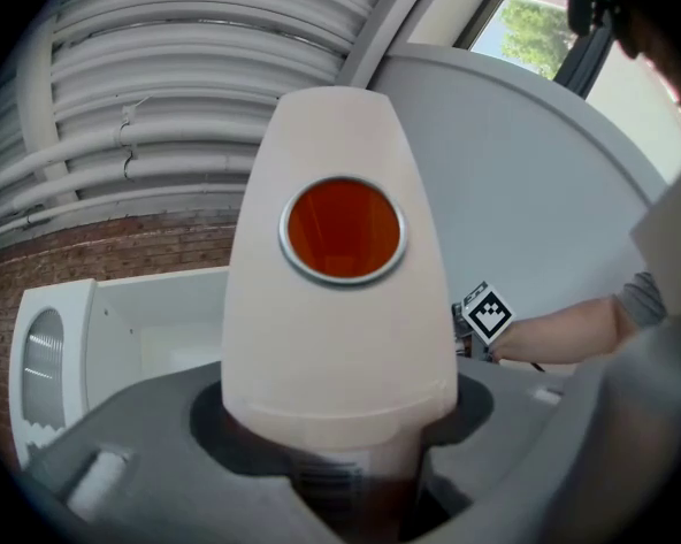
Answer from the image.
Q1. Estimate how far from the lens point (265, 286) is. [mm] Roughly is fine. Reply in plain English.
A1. Its depth is about 64mm.

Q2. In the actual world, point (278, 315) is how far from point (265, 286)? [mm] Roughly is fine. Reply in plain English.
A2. Just about 12mm.

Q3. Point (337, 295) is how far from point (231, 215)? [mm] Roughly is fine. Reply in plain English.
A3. Estimated: 1023mm.

